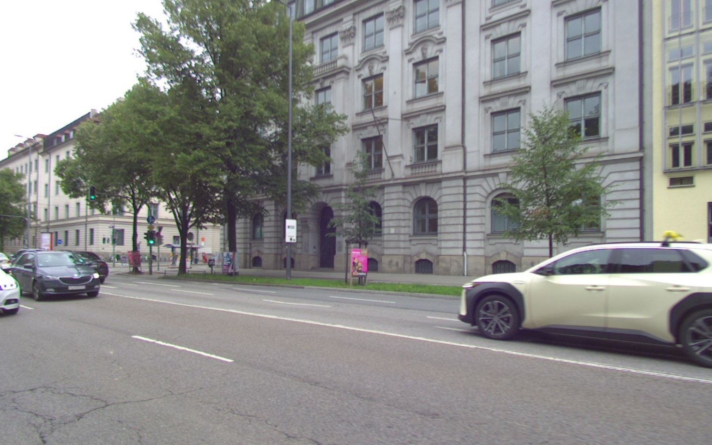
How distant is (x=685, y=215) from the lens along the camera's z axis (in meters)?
20.5

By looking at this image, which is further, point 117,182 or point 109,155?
point 109,155

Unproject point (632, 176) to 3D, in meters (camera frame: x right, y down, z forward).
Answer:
(13.01, -2.09, 22.01)

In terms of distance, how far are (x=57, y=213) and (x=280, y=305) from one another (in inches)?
2978

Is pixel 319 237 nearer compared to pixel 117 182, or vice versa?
pixel 117 182

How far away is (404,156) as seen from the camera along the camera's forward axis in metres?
30.5

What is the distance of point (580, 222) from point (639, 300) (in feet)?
30.9

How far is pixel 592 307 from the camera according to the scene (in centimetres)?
660

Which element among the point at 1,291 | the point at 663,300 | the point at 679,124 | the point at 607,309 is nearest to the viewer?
the point at 663,300

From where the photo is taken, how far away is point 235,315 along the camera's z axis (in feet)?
37.7

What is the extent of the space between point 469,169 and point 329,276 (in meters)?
12.6

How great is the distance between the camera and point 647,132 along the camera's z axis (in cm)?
2189

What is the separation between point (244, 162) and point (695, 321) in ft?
70.1

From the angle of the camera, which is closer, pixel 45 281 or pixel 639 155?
pixel 45 281

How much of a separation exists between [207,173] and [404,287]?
38.4 feet

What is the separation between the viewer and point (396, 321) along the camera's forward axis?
35.1 ft

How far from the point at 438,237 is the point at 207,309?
18.2m

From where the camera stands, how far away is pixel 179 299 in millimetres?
16971

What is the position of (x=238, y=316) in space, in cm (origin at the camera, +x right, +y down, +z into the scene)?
(-284, 221, 1096)

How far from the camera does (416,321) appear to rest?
418 inches

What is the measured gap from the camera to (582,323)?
668cm

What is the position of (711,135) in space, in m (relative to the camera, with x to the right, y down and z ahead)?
(15.19, -3.63, 20.12)

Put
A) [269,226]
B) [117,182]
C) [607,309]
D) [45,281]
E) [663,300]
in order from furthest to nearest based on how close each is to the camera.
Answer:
1. [269,226]
2. [117,182]
3. [45,281]
4. [607,309]
5. [663,300]
